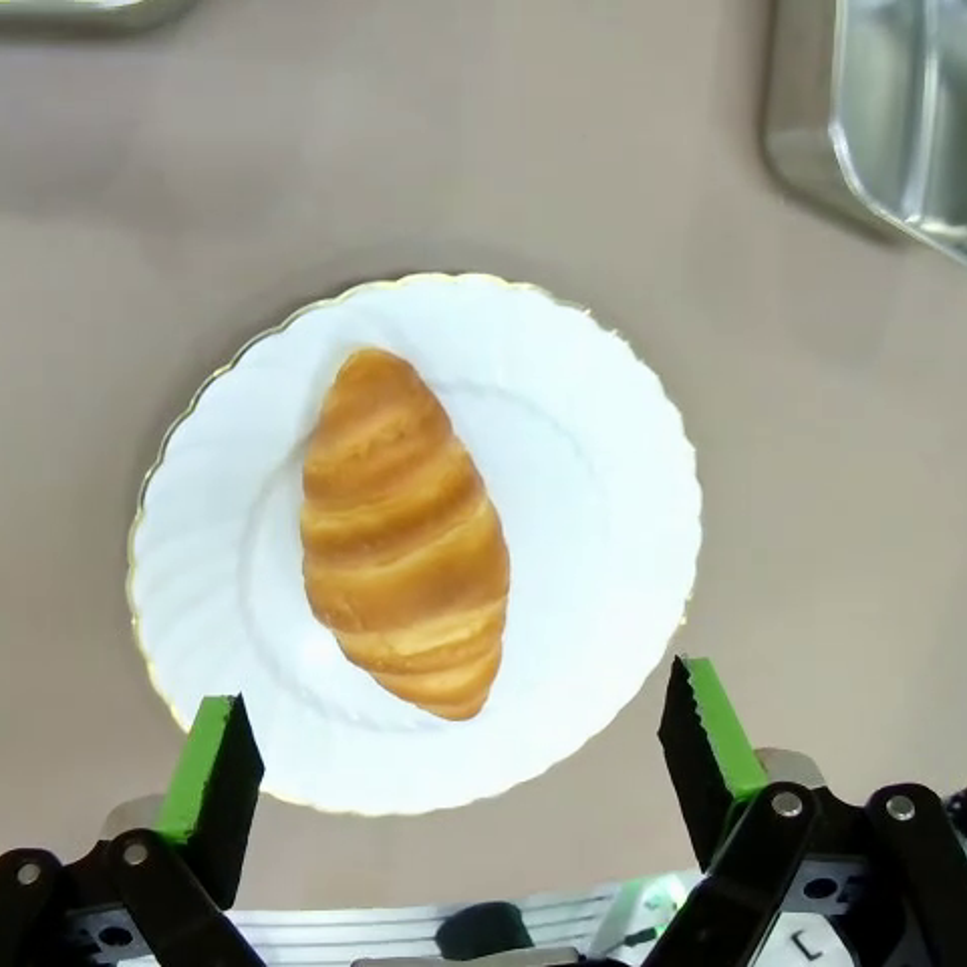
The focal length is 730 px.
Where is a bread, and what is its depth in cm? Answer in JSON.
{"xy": [401, 532], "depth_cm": 22.2}
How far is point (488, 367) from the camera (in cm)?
24.4
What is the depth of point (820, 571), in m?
0.338
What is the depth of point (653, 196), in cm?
24.6
